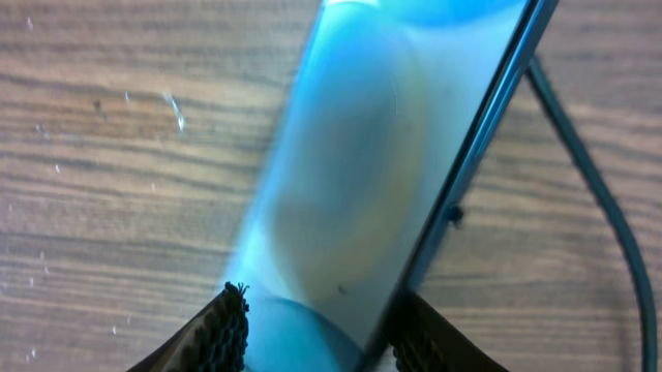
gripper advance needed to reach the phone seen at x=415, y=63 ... 5.6 cm
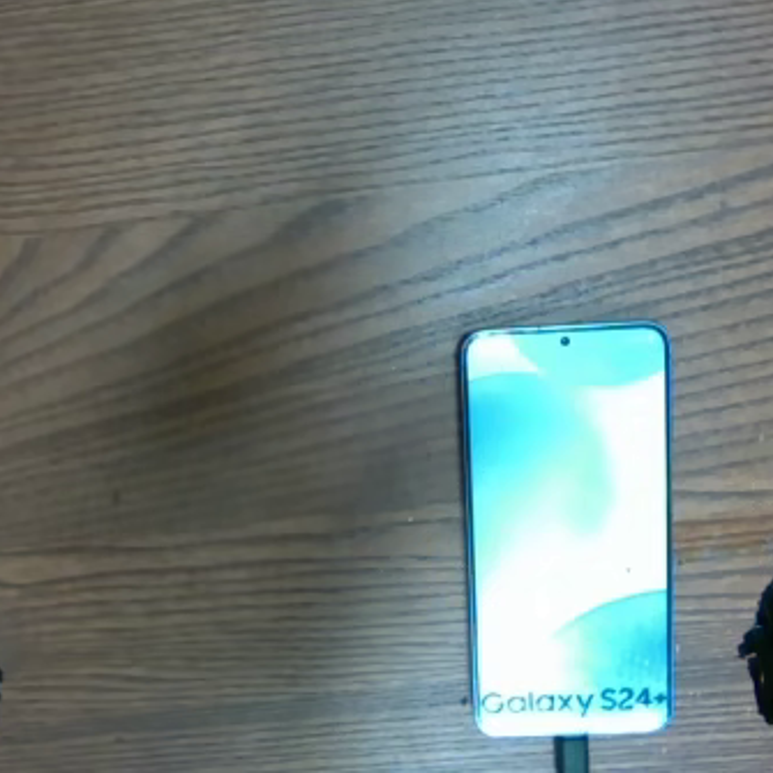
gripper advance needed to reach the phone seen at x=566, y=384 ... 17.0 cm
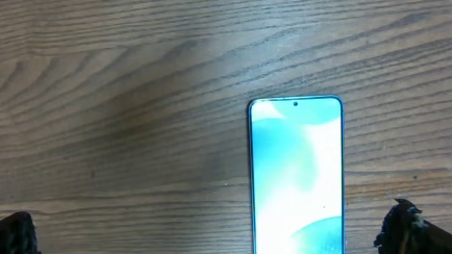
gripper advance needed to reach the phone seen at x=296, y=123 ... 17.0 cm
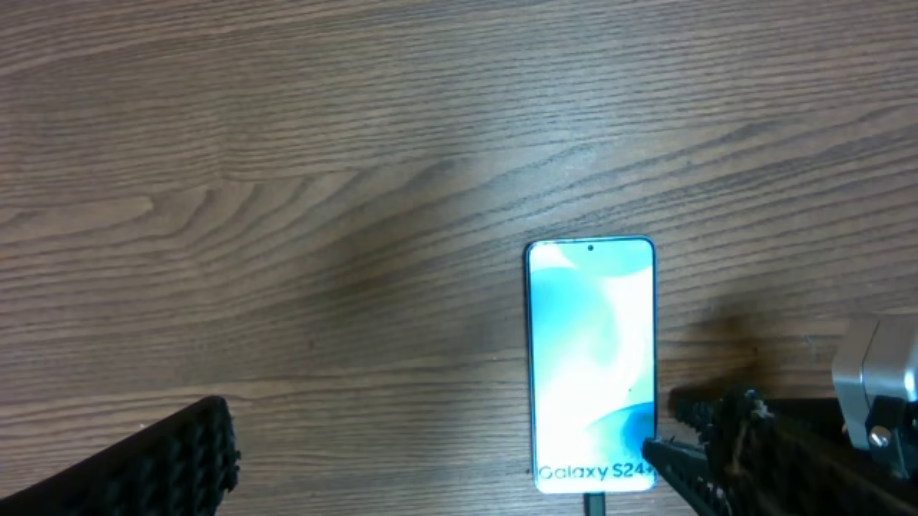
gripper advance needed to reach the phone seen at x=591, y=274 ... 17.0 cm
